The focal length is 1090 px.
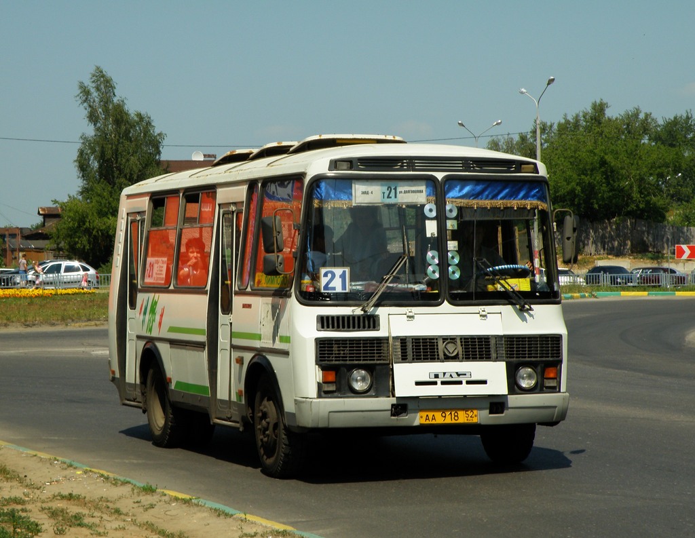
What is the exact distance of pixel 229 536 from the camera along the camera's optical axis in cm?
661

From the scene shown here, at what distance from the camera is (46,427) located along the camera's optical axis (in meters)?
12.9

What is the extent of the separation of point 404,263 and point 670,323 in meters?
24.1

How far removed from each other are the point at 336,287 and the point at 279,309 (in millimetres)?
602

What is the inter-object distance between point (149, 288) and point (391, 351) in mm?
4185

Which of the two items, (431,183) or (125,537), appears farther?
(431,183)

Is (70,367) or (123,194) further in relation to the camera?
(70,367)

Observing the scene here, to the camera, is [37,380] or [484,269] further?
[37,380]

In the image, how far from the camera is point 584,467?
9570 millimetres

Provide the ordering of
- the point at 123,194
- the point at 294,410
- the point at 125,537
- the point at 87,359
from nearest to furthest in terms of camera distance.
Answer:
the point at 125,537, the point at 294,410, the point at 123,194, the point at 87,359

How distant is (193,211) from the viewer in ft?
36.4

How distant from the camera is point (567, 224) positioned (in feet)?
31.1

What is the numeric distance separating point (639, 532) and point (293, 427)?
2884 millimetres

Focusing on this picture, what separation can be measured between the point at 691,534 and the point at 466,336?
8.31 feet

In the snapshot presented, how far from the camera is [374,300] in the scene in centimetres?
855

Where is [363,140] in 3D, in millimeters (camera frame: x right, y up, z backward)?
(152, 1222, -10406)

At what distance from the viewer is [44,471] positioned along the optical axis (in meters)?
9.18

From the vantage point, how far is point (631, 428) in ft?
39.9

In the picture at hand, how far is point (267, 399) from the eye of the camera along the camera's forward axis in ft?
30.2

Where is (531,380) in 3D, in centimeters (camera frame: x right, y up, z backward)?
(150, -91, -891)

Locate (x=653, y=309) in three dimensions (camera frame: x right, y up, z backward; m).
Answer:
(10.68, -1.40, -38.16)

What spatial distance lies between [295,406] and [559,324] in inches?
92.1

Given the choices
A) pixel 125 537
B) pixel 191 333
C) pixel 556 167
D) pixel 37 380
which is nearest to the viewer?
pixel 125 537
